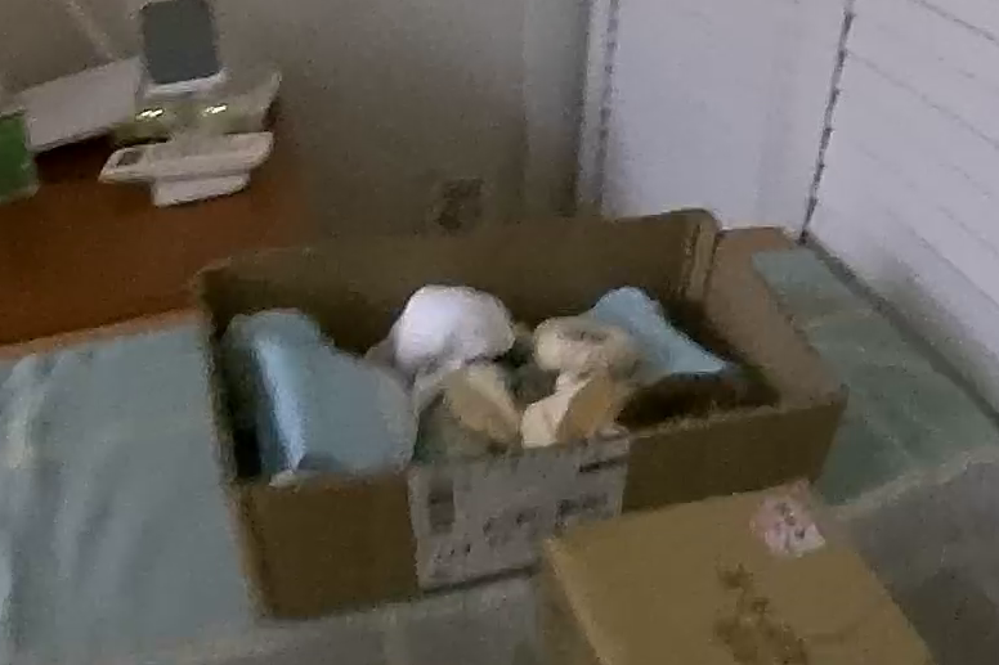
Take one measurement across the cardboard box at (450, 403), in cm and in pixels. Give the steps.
Real span: about 22.6 cm
Endpoints: (222, 445), (802, 340)
Span in the image = sqrt((802 - 222)^2 + (445 - 340)^2) = 589 px
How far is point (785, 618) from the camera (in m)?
0.262
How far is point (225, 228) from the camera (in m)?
0.661
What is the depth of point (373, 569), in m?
0.324
